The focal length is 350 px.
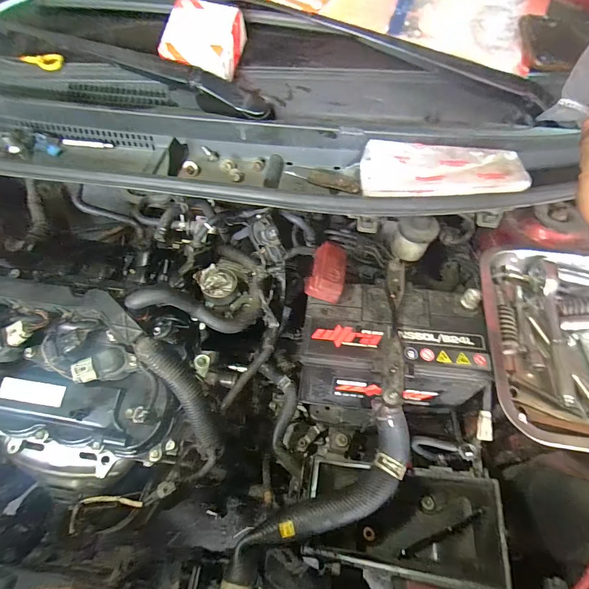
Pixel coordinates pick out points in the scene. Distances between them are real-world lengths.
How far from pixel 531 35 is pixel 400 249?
0.331 m

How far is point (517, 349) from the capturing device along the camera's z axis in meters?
0.429

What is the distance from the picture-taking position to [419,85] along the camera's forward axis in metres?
0.486

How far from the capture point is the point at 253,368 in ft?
1.782

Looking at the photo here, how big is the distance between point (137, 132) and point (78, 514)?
0.594 meters

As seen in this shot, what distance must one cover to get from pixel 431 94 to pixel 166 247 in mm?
524

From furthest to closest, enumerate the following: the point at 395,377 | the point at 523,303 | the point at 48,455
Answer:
1. the point at 48,455
2. the point at 523,303
3. the point at 395,377

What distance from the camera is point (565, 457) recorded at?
54.4 cm

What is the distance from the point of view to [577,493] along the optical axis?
0.528 metres

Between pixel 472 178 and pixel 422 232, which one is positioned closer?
pixel 472 178

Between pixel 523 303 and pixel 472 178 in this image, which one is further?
pixel 523 303

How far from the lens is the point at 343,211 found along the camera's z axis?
438 millimetres

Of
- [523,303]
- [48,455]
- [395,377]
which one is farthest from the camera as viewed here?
[48,455]

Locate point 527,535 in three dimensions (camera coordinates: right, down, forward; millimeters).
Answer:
(366, 378, 557)

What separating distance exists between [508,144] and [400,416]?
0.384m

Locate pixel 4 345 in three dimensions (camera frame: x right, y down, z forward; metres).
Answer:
(-0.398, 0.071, 0.488)

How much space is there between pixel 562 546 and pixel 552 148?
572 millimetres

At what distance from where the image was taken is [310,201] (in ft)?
1.421

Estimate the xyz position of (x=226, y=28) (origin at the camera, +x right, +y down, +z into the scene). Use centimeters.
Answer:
(-9.0, -35.2, 47.0)

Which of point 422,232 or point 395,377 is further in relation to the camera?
point 422,232

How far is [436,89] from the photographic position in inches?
19.08

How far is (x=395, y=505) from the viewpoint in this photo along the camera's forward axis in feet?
2.019

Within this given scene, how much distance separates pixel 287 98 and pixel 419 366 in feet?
1.314
